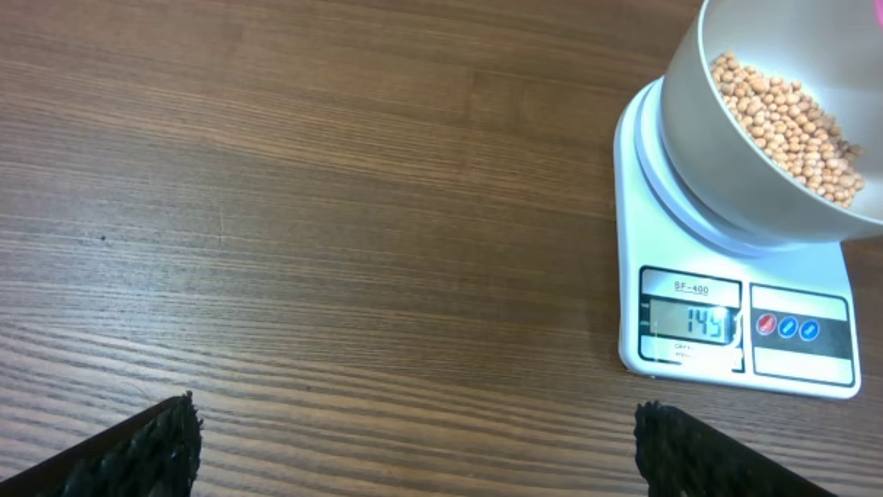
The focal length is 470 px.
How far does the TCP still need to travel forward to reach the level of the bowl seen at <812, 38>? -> 258 mm.
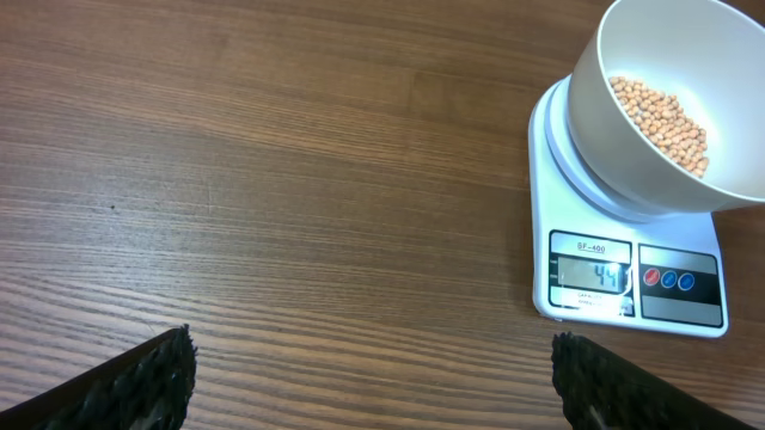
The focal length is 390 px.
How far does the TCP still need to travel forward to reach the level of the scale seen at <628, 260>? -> 172 mm.
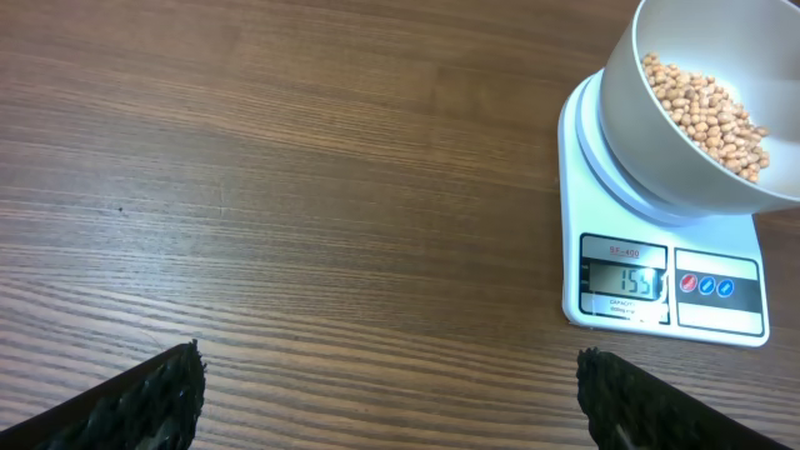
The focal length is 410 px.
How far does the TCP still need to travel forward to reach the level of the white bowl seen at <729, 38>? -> 258 mm.
